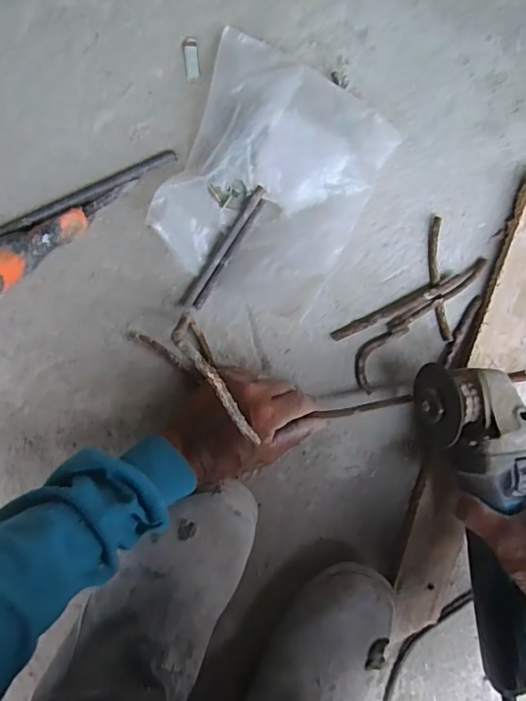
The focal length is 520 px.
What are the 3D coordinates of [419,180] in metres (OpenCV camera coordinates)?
(0.142, -0.154, 0.470)

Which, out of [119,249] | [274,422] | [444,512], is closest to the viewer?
[274,422]

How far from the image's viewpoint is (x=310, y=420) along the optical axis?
44.5 cm

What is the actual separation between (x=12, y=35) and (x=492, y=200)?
435mm

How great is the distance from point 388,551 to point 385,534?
1.6 cm

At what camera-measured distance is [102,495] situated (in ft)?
1.150

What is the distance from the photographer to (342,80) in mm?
453

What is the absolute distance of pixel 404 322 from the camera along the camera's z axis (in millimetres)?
479

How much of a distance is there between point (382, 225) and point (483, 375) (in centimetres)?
16.1

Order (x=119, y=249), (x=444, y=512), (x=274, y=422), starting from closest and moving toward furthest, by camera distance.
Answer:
(x=274, y=422)
(x=119, y=249)
(x=444, y=512)

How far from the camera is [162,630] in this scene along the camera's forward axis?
0.409 meters

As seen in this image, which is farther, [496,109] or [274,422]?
[496,109]

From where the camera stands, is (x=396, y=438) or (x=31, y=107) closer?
(x=31, y=107)

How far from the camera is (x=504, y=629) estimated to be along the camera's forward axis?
42.0 cm

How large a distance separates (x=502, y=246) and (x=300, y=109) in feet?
0.733

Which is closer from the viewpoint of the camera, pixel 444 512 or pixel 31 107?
pixel 31 107

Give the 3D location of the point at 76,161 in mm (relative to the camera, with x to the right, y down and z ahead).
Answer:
(-155, -157, 430)

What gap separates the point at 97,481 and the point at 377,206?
1.082 ft

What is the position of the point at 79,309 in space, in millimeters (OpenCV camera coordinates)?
(-156, -35, 440)

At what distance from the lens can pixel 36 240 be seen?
1.333 ft

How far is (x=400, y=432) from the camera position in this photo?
0.488m

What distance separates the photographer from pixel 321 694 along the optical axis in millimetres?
441

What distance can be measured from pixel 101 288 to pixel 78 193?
0.079 m
